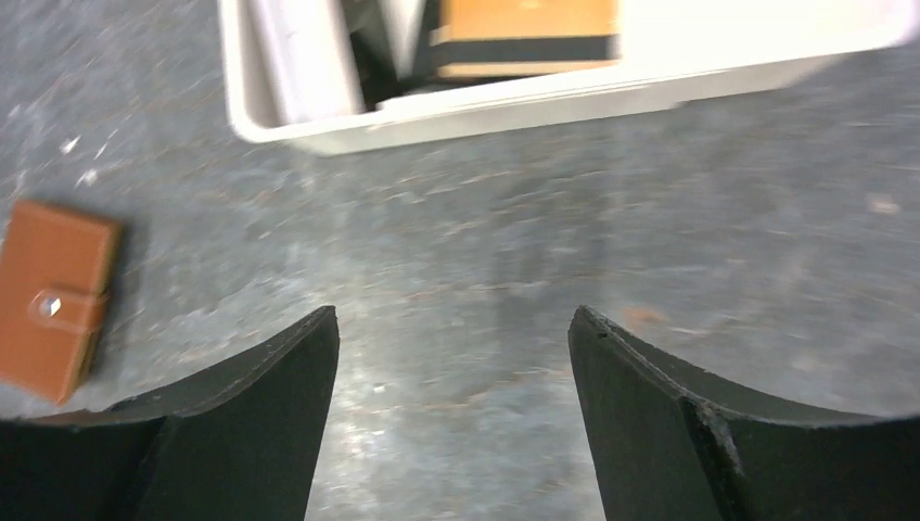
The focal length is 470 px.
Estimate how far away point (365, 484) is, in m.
0.259
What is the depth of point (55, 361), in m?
0.260
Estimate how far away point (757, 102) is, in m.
0.232
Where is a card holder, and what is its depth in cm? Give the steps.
Pixel: (62, 241)
Edges: (31, 391), (67, 210)
Span in the image = sqrt((67 - 31)^2 + (391 - 210)^2) = 185 px
Physical span: about 10.4 cm
Depth = focal length * physical span / span in the image = 470 * 10.4 / 185 = 26.4 cm
